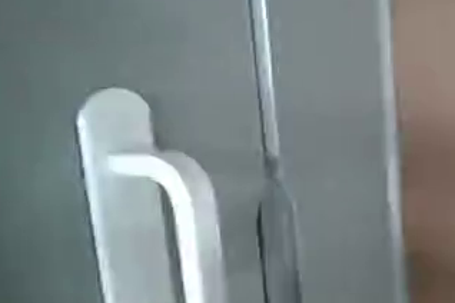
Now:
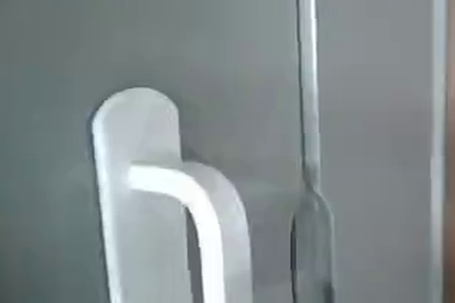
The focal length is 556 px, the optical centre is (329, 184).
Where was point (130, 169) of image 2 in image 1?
[109, 158]
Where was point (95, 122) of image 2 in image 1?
[79, 119]
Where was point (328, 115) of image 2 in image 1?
[285, 111]
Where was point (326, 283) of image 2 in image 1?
[293, 264]
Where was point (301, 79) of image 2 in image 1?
[258, 79]
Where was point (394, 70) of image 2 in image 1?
[344, 71]
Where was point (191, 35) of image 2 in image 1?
[157, 41]
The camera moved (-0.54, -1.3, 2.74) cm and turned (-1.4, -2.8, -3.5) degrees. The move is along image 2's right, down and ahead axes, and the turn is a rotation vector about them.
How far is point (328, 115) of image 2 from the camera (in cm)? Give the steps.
Same point in image 1: (285, 111)
Lens distortion: small
Corrected for the turn = (285, 111) rotated by (1.4, 2.8, 3.5) degrees = (317, 96)
Shift in y = 96 − 115 = -19 px
Pixels from centre = 96 − 184 = -88 px
Depth = (focal length × move down − pixels from centre × move ahead) ÷ shift = (556 × (-1.3) − (-88) × 2.74) ÷ (-19) = (-722.8 − (-241.12)) ÷ (-19) = -481.68 ÷ (-19) = 25.4 cm
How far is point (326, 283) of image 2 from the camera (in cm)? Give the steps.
Same point in image 1: (293, 264)
Lens distortion: small
Corrected for the turn = (293, 264) rotated by (1.4, 2.8, 3.5) degrees = (316, 249)
Shift in y = 249 − 283 = -34 px
Pixels from centre = 249 − 184 = 65 px
Depth = (focal length × move down − pixels from centre × move ahead) ÷ shift = (556 × (-1.3) − 65 × 2.74) ÷ (-34) = (-722.8 − 178.1) ÷ (-34) = -900.9 ÷ (-34) = 26.5 cm
